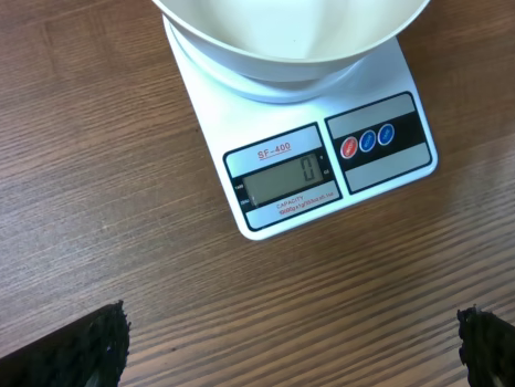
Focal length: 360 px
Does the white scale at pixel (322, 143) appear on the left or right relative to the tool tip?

Right

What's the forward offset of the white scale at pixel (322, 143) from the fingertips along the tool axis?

Approximately 16.6 cm

